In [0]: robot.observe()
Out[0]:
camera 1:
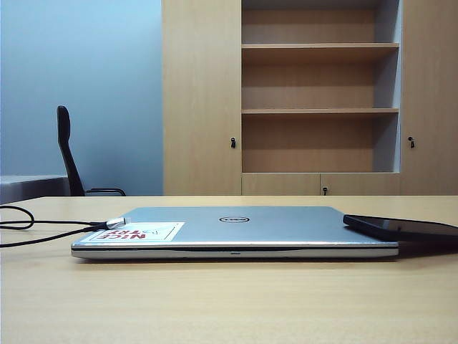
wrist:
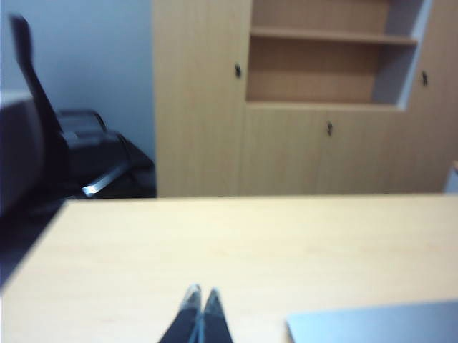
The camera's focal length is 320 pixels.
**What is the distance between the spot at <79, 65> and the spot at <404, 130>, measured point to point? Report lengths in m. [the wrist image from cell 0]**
2.13m

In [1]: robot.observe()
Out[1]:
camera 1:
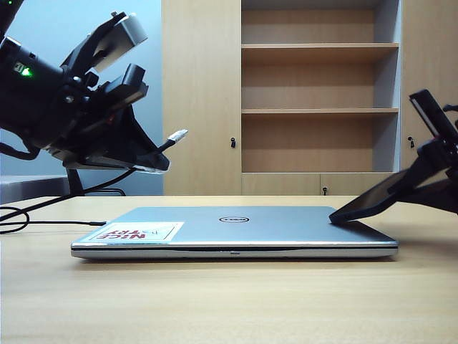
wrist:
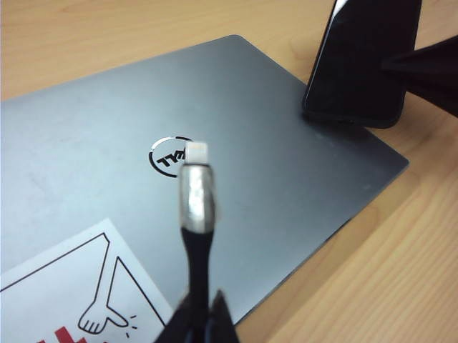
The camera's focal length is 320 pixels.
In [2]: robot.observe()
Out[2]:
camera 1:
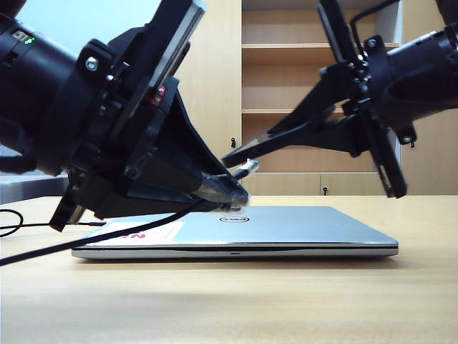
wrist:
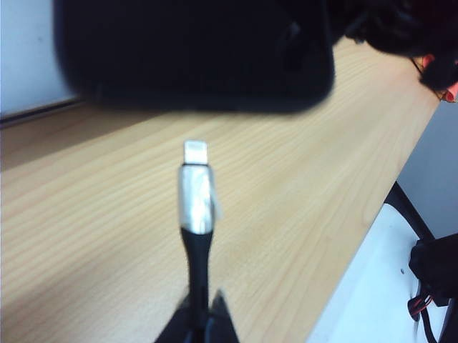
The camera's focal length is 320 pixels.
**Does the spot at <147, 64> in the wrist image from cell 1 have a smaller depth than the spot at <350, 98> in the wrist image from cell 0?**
yes

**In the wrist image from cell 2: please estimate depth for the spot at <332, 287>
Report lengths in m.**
0.25m

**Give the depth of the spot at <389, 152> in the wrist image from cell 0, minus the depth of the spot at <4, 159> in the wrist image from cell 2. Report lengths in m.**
1.97m

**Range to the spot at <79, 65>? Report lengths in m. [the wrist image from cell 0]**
2.12m

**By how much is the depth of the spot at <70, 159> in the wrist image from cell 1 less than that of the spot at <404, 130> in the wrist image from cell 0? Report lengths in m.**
1.86m

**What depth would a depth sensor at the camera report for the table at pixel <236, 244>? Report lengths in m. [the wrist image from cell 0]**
0.59m

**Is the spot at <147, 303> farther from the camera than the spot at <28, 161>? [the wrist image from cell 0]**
no

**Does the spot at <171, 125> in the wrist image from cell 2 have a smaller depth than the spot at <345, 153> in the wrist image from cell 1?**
yes

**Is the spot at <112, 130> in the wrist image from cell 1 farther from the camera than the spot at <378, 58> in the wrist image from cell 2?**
no

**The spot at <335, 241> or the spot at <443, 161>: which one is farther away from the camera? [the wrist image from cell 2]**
the spot at <443, 161>

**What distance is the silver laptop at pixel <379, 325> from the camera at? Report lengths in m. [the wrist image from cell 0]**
0.41m

